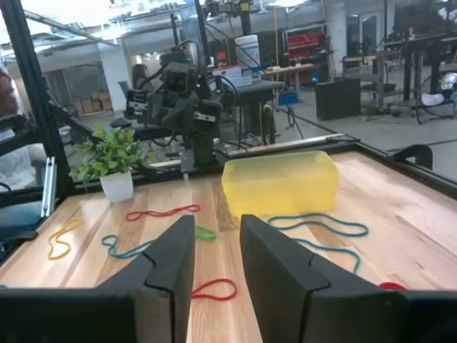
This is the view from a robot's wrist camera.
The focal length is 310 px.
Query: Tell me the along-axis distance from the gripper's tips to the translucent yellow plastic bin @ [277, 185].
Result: 36.1 cm
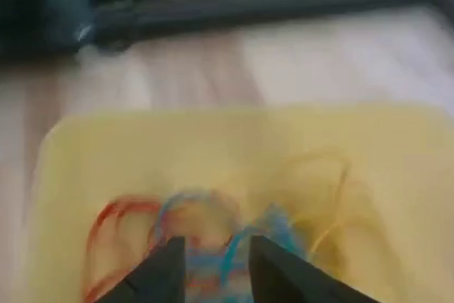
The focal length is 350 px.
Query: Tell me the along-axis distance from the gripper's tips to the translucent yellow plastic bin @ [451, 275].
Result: 6.7 cm
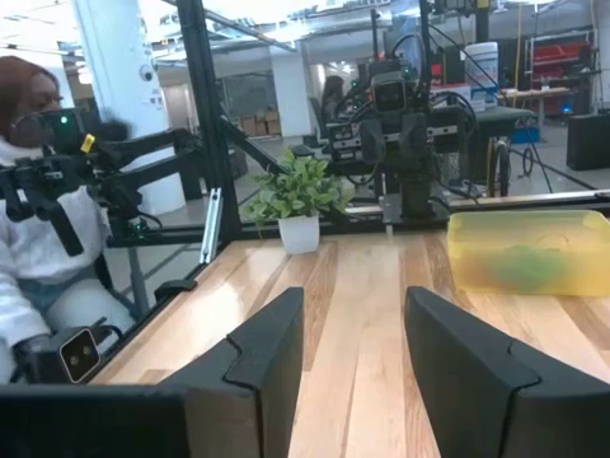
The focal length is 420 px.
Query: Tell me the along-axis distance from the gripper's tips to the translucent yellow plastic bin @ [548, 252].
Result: 32.8 cm
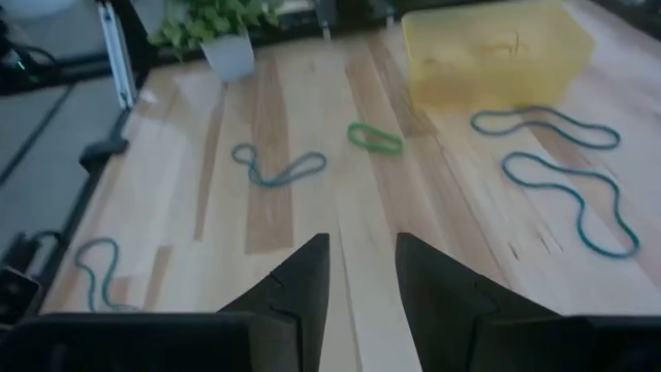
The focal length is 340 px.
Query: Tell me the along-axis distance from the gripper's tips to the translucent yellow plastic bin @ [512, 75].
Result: 28.2 cm
